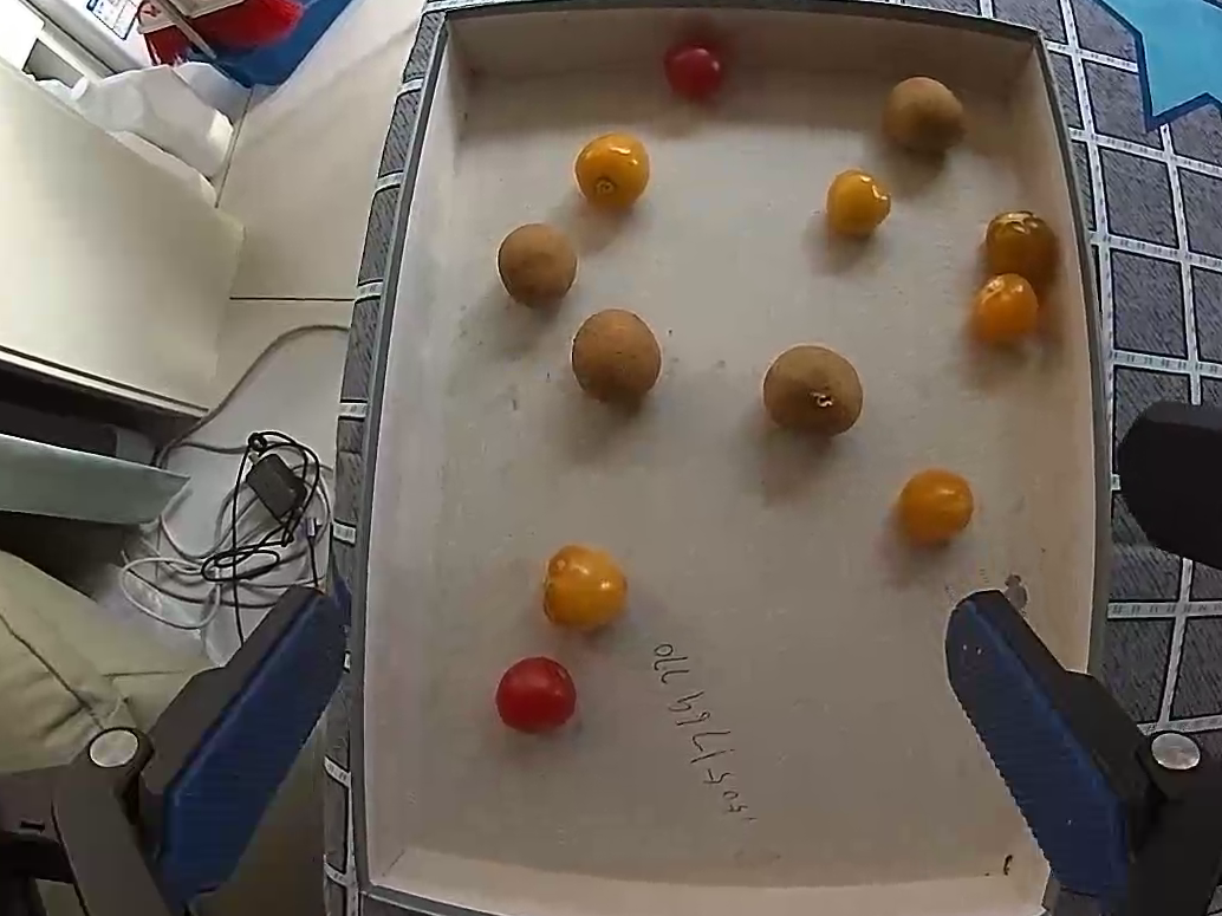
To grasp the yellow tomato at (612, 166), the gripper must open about 0.9 inches.
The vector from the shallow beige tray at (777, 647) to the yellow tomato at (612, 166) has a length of 6.1 inches.
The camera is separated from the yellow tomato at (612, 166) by 8.7 inches.
